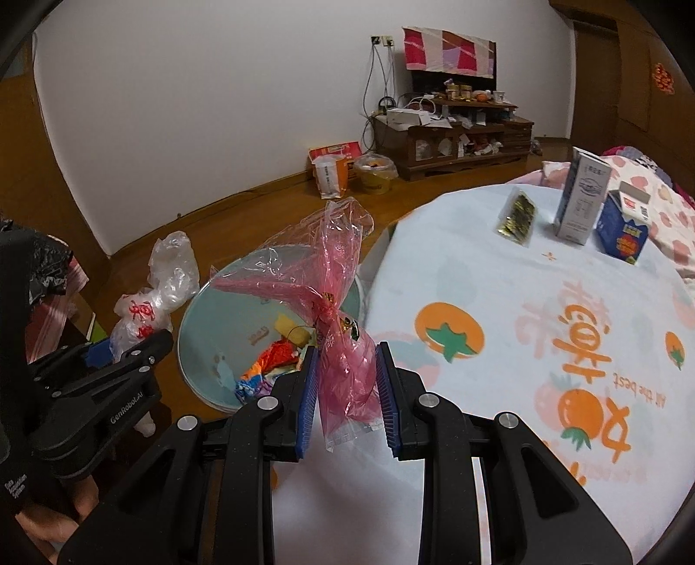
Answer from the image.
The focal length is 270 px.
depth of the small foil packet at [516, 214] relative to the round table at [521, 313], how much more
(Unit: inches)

3.0 inches

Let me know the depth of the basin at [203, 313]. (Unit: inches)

12.3 inches

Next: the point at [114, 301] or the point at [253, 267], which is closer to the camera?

the point at [253, 267]

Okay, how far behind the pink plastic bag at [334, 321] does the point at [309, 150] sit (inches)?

65.7 inches

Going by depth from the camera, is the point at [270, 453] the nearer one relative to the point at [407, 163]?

yep

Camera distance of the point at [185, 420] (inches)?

2.4 inches

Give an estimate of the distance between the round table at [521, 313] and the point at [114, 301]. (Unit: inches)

78.3 inches

